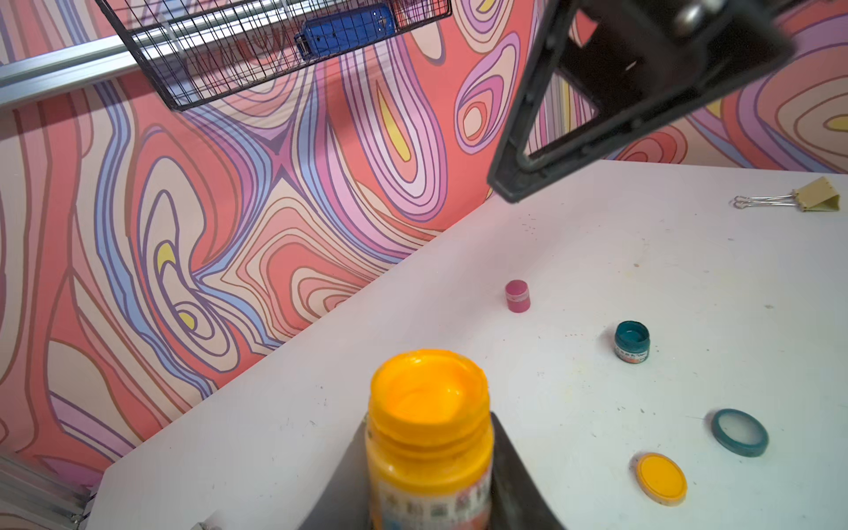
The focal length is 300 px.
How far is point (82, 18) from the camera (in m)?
0.354
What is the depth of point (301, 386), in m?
0.471
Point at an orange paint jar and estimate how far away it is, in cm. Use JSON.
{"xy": [428, 433], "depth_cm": 6.4}
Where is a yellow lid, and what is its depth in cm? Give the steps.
Pixel: (660, 477)
Edges: (646, 494), (676, 464)
Span in pixels = sqrt((676 - 646)**2 + (494 - 464)**2) = 42 px
Actual span ~ 3.6 cm
Depth = focal length * actual span / span in pixels = 300 * 3.6 / 42 = 25.7 cm
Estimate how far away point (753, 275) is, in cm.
36.7
